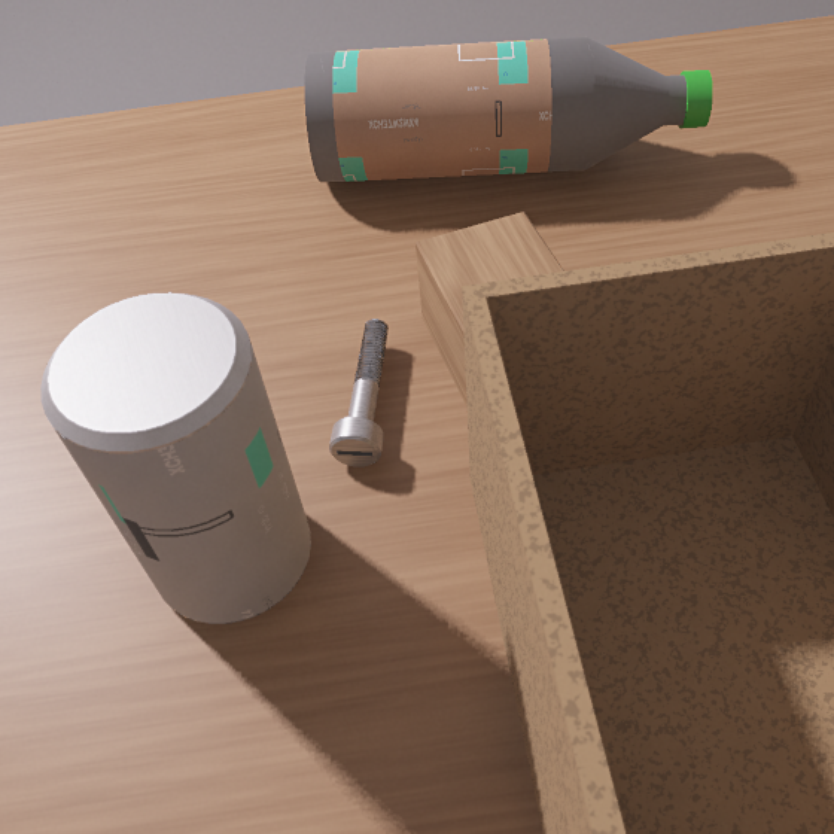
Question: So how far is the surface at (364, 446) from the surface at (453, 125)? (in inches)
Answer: 8

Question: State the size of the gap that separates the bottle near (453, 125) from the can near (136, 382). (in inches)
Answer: 8

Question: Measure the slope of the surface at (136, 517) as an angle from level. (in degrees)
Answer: 90

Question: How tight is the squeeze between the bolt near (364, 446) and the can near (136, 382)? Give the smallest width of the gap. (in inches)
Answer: 1

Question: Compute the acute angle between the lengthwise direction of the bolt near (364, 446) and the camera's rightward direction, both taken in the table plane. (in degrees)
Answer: 84

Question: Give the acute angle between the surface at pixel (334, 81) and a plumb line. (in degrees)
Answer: 65

